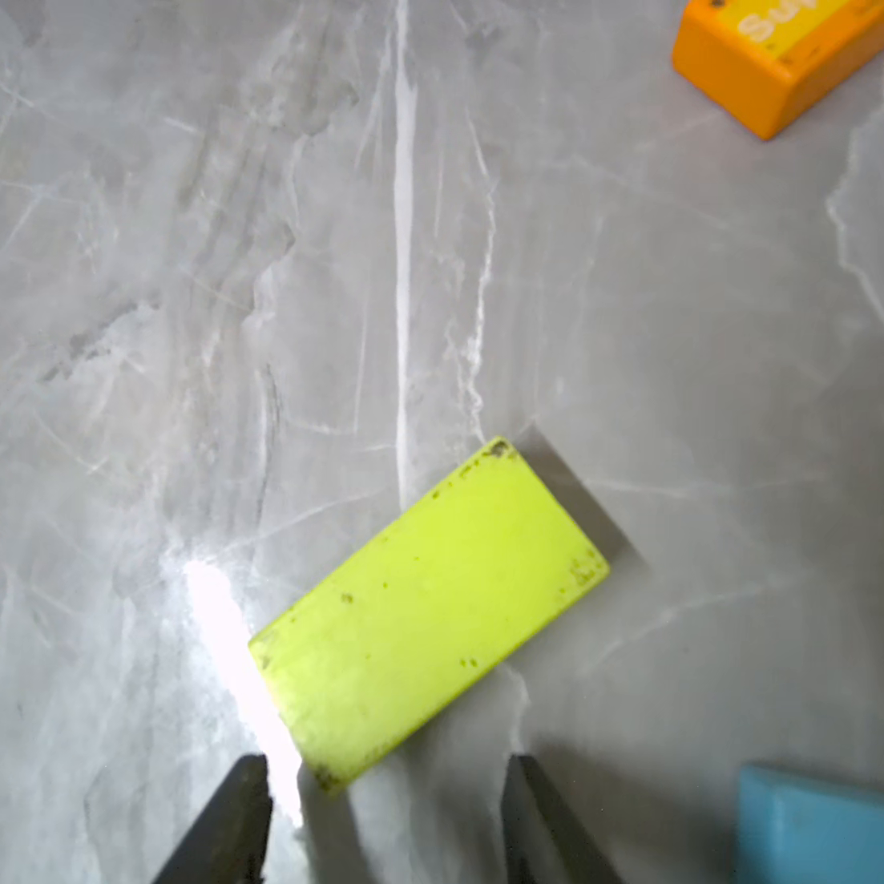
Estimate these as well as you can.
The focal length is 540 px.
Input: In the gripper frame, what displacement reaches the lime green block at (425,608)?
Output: You'd move 0.6 centimeters to the right, 2.7 centimeters up and 1.3 centimeters forward.
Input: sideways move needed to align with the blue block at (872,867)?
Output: 6.8 centimeters to the right, more or less.
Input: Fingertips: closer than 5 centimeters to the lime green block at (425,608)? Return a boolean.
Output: True
